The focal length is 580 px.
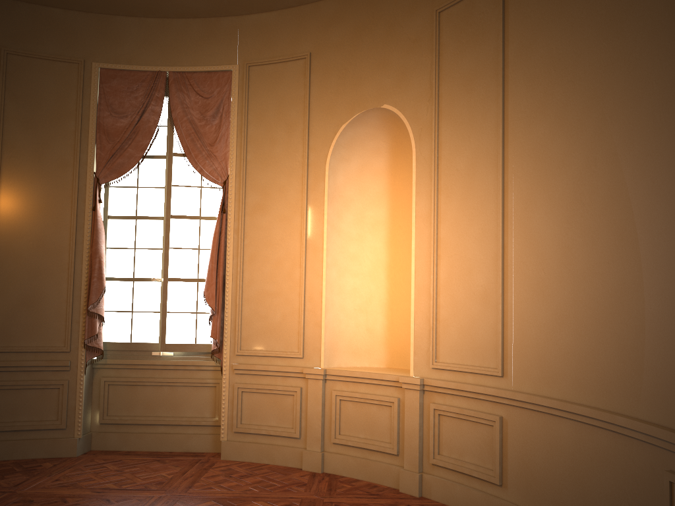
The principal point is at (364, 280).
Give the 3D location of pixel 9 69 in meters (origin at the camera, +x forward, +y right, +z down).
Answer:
(5.45, -3.31, -1.96)

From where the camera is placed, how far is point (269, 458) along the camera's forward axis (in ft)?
17.3

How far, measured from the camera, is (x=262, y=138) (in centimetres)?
556

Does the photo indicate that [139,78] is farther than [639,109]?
Yes

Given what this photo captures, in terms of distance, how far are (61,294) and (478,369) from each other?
394 centimetres

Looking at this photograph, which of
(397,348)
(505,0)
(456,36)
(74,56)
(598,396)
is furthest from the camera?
(74,56)

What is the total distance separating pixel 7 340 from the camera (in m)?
5.34

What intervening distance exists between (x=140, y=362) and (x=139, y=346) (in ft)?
0.50

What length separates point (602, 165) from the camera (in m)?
3.13

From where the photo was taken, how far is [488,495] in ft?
12.9

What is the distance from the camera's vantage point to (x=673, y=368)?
2.54 meters

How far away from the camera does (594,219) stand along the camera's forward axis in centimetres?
318

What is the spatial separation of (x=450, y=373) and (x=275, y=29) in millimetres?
3653

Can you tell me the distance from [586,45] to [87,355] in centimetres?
491

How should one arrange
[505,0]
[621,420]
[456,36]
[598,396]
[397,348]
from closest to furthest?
[621,420], [598,396], [505,0], [456,36], [397,348]

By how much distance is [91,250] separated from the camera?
18.1ft

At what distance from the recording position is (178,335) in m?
5.71

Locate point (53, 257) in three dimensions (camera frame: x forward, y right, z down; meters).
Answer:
(5.50, -2.92, -0.21)

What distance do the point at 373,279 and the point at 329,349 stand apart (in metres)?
0.76

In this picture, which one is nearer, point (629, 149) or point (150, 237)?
point (629, 149)

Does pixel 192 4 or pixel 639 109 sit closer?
pixel 639 109

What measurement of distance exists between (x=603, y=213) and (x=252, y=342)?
11.3 ft

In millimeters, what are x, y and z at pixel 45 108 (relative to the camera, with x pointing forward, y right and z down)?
(5546, -3023, -1629)
